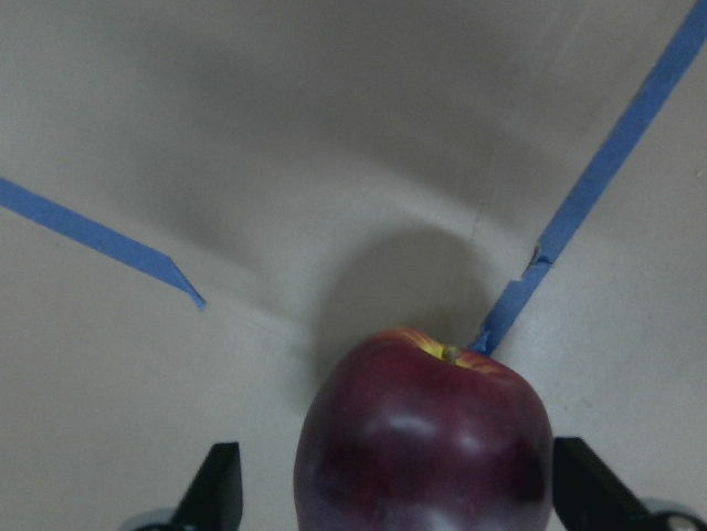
Prompt: Could you estimate how far the maroon apple seen at (425, 437) is from the camera?
Response: 13.7cm

Prompt: If you measured straight from the maroon apple seen at (425, 437) to the spot at (185, 110) with a ruler, what would you get?
Response: 12.4cm

Prompt: Can you tell me which is farther away, the spot at (510, 341) or the spot at (403, 466)?
Response: the spot at (510, 341)

Prompt: Distance from the spot at (359, 48) to the spot at (436, 354)?
Response: 10.4cm

Prompt: Camera distance of the spot at (363, 155)?
Response: 16.9cm

Prompt: How much more depth does the spot at (343, 339) have than the spot at (359, 48)?
Response: 3.4cm

Prompt: depth from camera for the spot at (436, 354)
Response: 17.9cm

Prompt: Tell me if the spot at (185, 110) is beyond 30cm from the camera. Return a boolean.
Response: false

